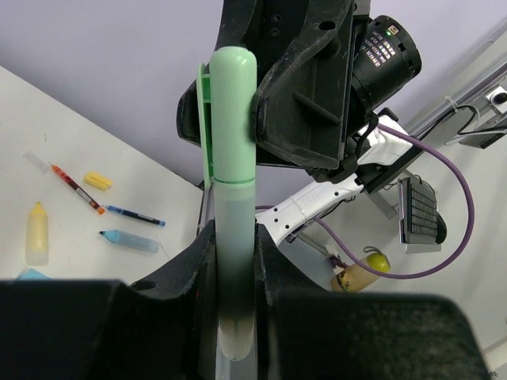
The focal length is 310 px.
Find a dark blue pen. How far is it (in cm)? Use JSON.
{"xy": [133, 215], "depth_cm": 57.2}
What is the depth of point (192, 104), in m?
0.100
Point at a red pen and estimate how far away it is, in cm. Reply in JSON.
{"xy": [75, 188], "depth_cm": 52.2}
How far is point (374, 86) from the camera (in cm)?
23.6
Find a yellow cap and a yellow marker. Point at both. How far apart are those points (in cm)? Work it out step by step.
Yellow cap: pixel (97, 180), depth ≈ 55.5 cm
Yellow marker: pixel (36, 233), depth ≈ 42.4 cm
Difference across the image ≈ 8.2 cm
Depth difference = 55.5 - 42.4 = 13.1 cm
Distance = sqrt(difference across the image^2 + depth difference^2) = sqrt(8.2^2 + 13.1^2) = 15.5 cm
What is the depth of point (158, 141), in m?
0.753
